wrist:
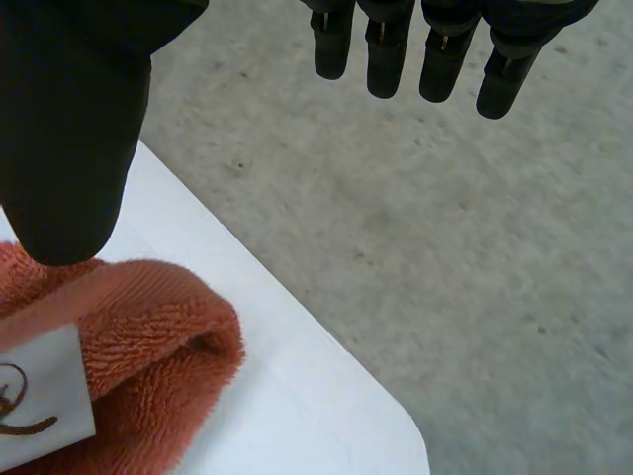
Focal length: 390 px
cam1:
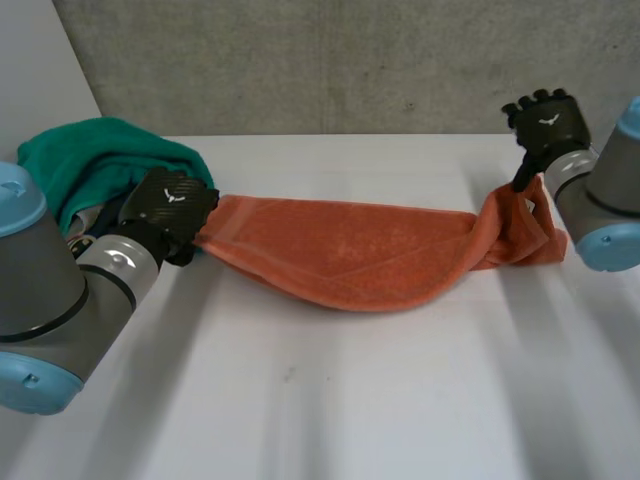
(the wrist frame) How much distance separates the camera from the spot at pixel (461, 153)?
about 52.8 cm
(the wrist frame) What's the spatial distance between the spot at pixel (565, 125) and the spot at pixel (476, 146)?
about 11.1 cm
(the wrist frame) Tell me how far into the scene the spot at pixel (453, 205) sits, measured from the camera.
about 54.3 cm
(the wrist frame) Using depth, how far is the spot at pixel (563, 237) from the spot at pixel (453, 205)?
about 15.0 cm
